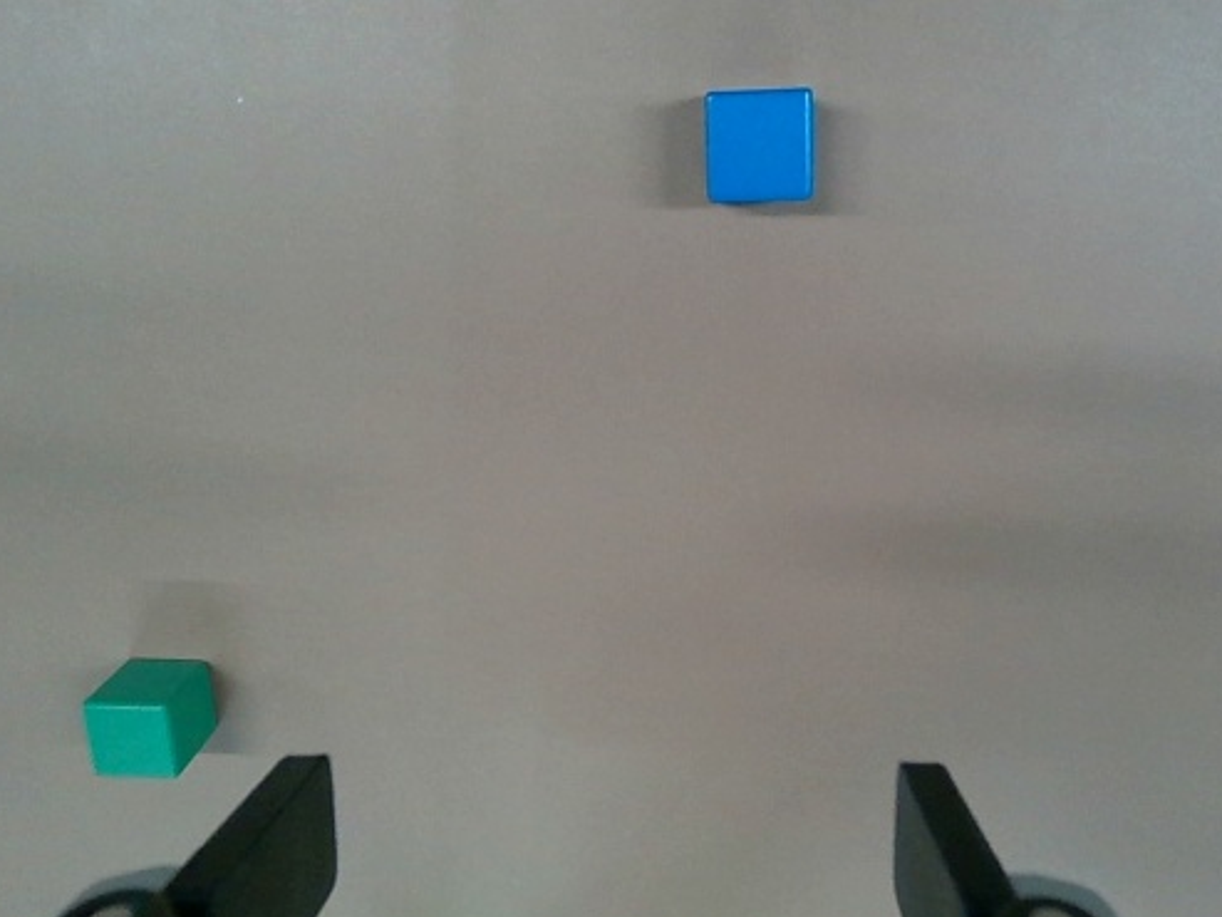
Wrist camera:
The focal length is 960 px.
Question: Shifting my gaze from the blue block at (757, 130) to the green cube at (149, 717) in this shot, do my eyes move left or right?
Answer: Left

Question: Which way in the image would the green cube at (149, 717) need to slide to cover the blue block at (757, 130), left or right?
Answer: Right

